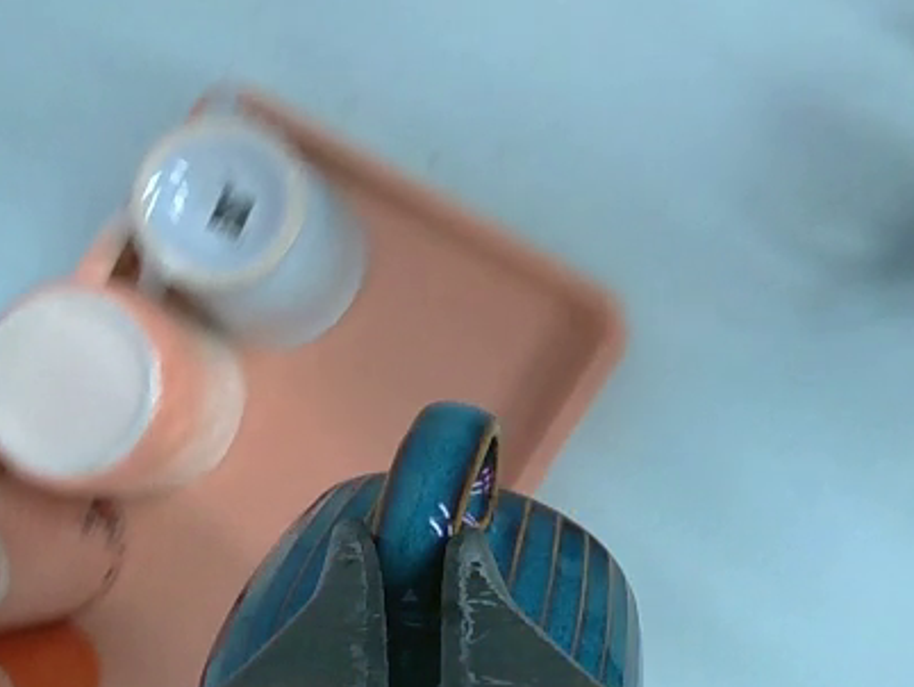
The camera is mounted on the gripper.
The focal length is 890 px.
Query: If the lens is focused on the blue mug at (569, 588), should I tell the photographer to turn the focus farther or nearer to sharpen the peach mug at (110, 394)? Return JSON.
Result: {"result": "farther"}
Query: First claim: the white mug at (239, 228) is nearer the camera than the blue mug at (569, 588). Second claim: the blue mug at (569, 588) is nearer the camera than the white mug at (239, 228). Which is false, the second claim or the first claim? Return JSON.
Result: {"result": "the first claim"}
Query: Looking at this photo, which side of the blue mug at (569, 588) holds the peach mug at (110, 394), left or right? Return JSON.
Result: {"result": "left"}
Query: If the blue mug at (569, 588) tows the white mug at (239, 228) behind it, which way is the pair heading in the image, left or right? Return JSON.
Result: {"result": "right"}
